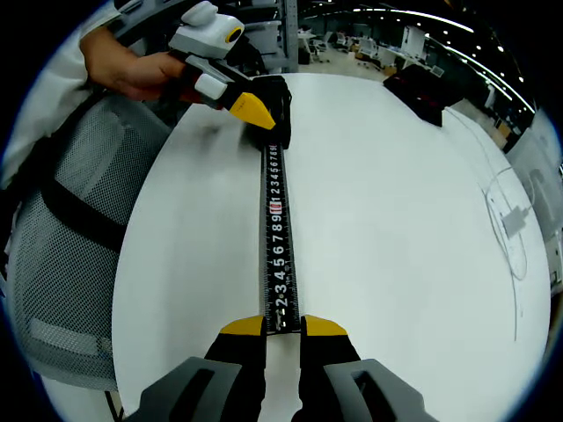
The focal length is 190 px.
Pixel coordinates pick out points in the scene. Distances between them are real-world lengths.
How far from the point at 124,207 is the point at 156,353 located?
0.680ft

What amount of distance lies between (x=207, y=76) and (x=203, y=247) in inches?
7.21

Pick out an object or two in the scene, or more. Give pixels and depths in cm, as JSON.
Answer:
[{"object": "case", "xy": [274, 98], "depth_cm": 18.3}, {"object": "blade", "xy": [279, 238], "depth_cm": 13.5}]

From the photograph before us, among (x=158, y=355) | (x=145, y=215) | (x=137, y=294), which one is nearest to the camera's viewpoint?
(x=158, y=355)

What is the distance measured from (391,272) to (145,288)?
23.3 centimetres

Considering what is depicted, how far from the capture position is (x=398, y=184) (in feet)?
0.615

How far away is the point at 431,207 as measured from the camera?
173 millimetres

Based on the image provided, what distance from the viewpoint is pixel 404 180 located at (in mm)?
190

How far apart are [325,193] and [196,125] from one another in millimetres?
246

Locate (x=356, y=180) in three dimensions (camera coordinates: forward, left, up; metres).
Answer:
(0.189, -0.079, 0.047)

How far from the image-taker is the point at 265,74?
753 mm

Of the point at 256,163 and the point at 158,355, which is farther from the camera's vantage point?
the point at 256,163

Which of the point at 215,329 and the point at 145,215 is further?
the point at 145,215

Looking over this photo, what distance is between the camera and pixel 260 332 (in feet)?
0.274

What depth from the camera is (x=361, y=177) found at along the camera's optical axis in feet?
0.629

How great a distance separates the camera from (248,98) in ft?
0.543

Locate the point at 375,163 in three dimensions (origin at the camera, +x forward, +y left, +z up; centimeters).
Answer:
(20.1, -11.2, 7.4)

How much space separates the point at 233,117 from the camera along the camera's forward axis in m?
0.258
